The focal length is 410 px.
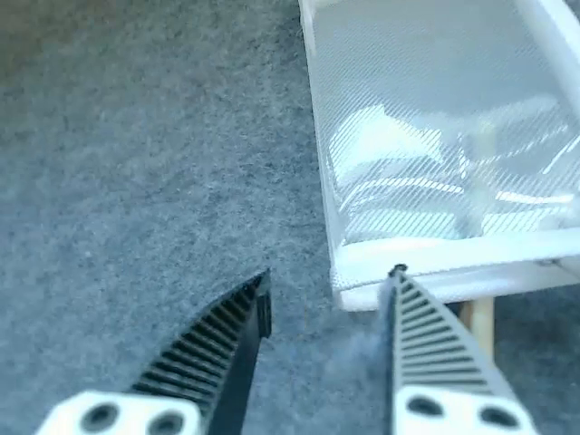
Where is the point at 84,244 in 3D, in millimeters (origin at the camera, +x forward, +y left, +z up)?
(263, 131, -17)

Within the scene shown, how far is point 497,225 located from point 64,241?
0.254 metres

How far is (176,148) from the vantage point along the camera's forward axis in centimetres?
26.7

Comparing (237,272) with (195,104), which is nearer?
(237,272)

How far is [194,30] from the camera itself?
1.014 ft

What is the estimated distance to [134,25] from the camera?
33.9 centimetres

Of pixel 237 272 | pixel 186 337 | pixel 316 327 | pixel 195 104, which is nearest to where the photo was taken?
pixel 186 337

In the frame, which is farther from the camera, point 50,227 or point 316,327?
point 50,227

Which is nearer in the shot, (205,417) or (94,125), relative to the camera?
(205,417)

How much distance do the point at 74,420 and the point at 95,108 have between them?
0.291 metres

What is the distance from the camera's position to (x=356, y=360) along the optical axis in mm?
178

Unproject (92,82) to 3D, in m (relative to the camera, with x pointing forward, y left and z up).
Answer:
(0.327, 0.157, 0.108)

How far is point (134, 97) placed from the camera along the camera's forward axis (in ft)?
0.991

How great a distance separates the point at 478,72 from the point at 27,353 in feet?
0.985

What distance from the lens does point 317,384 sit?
0.180 metres

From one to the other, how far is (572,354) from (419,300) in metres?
0.090

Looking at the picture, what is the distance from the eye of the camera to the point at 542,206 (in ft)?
0.573

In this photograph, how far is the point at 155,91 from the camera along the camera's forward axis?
0.296 metres

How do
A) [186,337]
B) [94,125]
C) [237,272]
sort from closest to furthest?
[186,337], [237,272], [94,125]

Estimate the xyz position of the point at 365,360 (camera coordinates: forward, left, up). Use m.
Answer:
(0.177, -0.033, -0.061)

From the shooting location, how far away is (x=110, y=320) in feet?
0.765

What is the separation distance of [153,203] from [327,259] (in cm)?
12.1

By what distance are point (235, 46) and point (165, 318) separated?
0.187m
